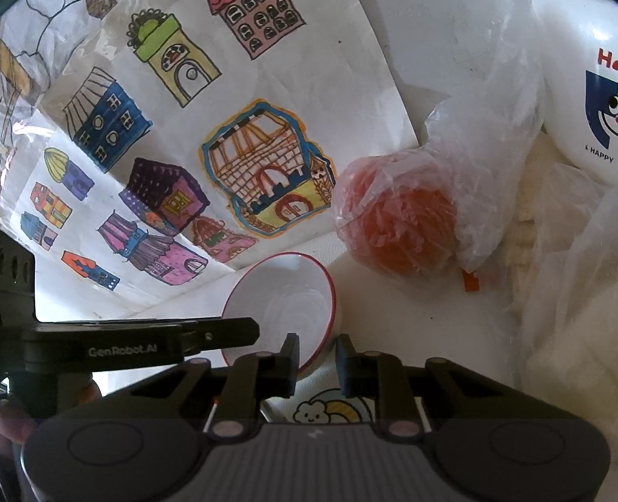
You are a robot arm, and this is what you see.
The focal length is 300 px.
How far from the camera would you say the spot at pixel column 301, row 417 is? That's 16.9 centimeters.
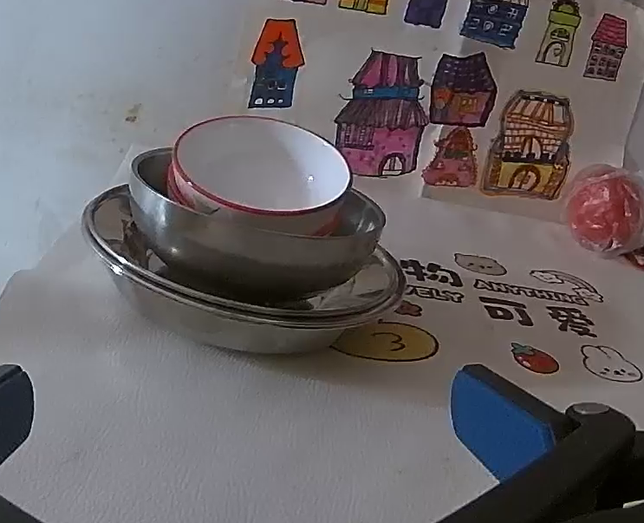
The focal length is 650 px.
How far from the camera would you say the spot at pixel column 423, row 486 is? That's 23.2 centimeters.
